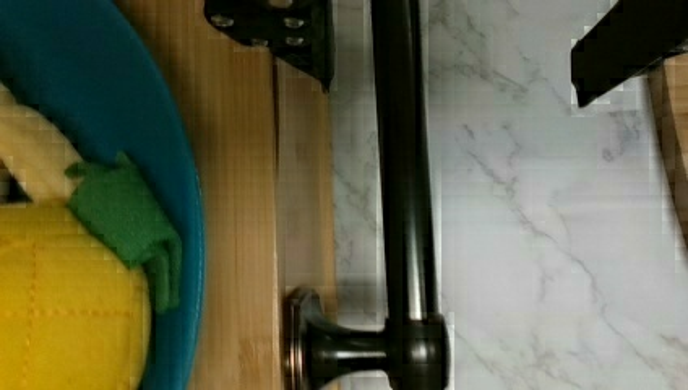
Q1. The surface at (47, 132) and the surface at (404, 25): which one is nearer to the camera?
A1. surface at (47, 132)

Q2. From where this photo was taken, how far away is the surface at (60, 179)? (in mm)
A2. 150

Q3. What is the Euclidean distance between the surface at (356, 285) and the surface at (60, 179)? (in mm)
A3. 183

